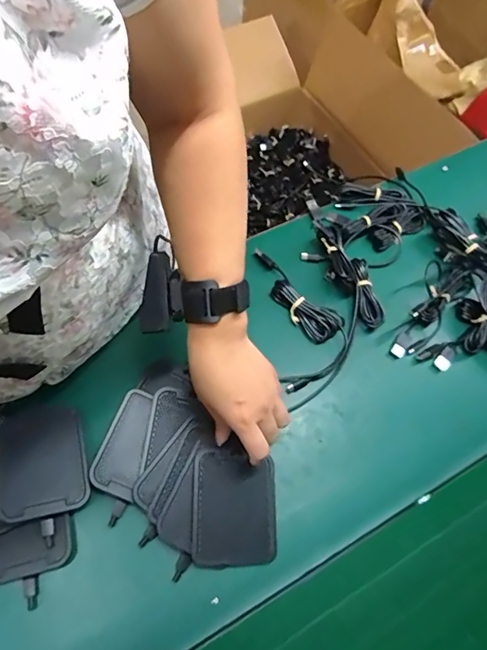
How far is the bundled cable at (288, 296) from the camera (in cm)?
53.6
